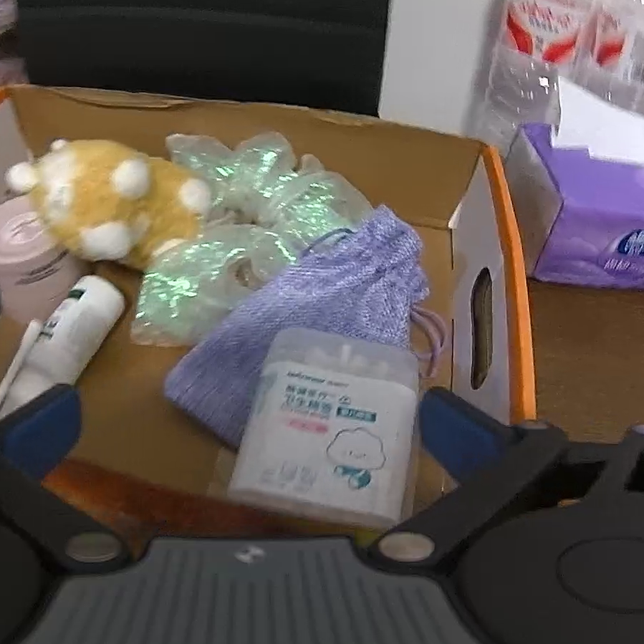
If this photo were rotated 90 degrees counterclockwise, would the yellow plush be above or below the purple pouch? below
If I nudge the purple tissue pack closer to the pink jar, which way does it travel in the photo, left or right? left
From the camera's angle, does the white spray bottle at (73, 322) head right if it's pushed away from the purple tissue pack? no
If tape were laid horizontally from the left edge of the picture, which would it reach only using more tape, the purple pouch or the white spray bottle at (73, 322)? the purple pouch
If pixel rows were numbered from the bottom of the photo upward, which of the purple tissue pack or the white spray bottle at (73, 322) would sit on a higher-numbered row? the purple tissue pack
